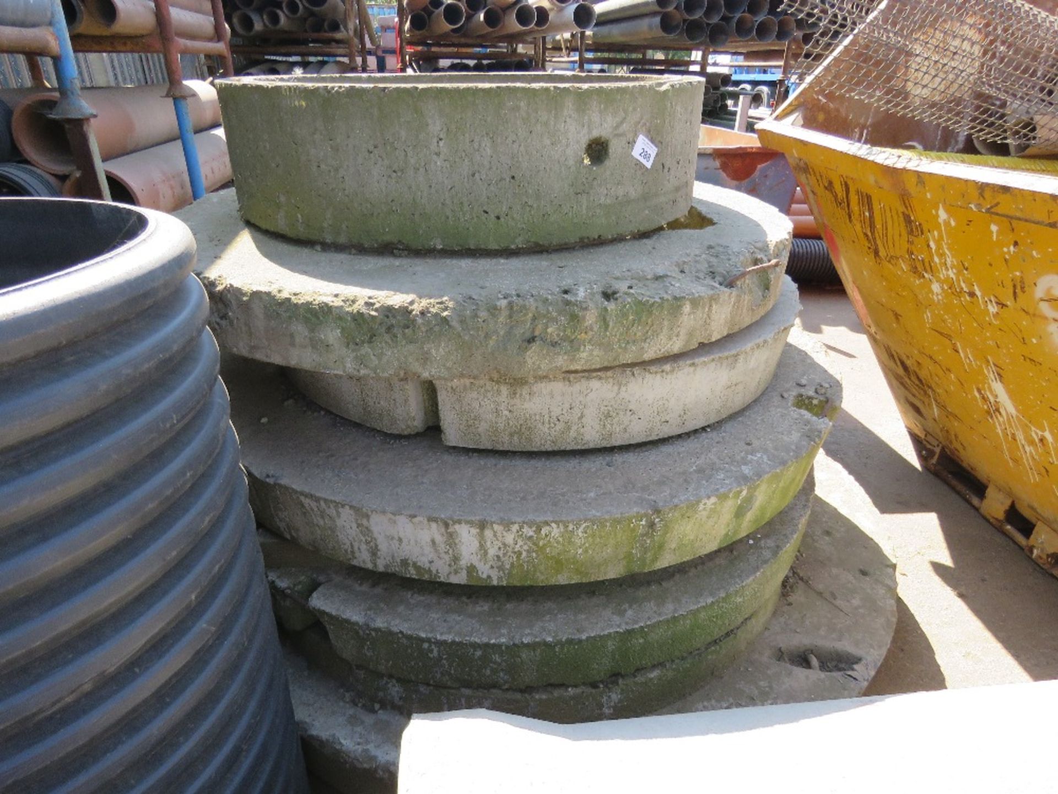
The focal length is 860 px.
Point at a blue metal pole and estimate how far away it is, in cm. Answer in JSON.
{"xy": [189, 146], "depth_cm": 358.1}
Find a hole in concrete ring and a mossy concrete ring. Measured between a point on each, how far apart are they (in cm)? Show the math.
Hole in concrete ring: pixel (819, 659), depth ≈ 212.3 cm
Mossy concrete ring: pixel (525, 489), depth ≈ 180.1 cm
Offset in the image plane ≈ 85.1 cm
Depth offset = 212.3 - 180.1 = 32.2 cm
Distance = sqrt(offset in the image plane^2 + depth offset^2) = sqrt(85.1^2 + 32.2^2) = 91.0 cm
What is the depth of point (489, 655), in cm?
179.2
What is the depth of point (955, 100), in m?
3.36
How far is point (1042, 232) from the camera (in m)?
1.93
